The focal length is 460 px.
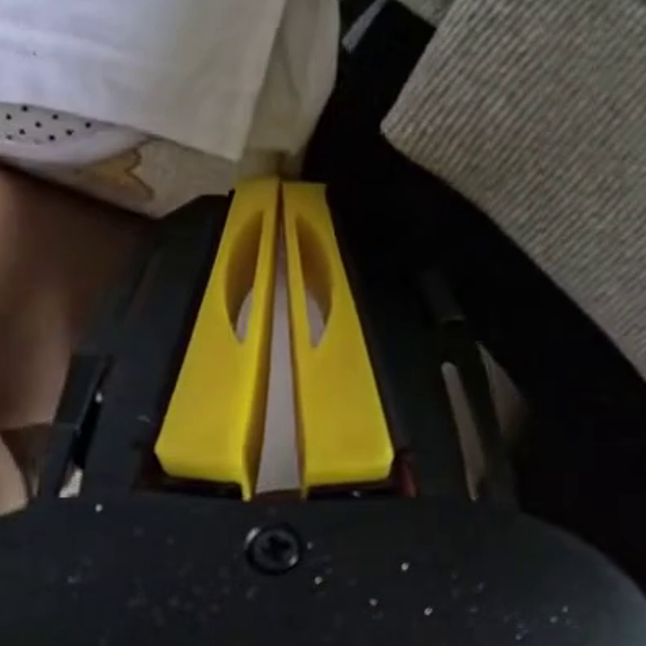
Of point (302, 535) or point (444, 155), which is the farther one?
point (444, 155)

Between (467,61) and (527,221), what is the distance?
4.1cm

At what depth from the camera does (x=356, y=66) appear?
0.404ft

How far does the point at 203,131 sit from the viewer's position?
13.5cm

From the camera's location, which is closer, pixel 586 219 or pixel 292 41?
pixel 586 219

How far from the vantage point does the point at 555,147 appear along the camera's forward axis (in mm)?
94

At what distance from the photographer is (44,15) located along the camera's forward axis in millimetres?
96

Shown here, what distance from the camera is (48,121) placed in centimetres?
12.6

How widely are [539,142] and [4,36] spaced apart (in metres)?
0.154

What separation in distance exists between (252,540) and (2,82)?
0.145 meters

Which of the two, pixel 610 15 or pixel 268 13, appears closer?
pixel 610 15

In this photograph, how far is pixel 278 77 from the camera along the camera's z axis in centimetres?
13.6

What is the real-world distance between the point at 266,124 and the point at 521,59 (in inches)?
3.44

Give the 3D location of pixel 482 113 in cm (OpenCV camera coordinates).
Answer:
(3.9, -4.7, 9.6)

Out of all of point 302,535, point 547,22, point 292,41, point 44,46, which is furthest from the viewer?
point 292,41

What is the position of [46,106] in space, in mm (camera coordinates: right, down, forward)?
(-89, -65, 117)

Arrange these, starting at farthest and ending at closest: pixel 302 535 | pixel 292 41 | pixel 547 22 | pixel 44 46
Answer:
1. pixel 292 41
2. pixel 44 46
3. pixel 547 22
4. pixel 302 535

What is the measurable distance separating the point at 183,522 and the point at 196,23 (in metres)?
0.129

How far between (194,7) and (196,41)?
0.035ft

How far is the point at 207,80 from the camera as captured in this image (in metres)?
0.125

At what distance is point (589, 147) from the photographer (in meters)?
0.090

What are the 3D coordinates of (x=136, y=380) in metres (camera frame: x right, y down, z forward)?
(-0.030, 0.011, 0.072)

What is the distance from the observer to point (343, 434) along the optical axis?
0.230 ft
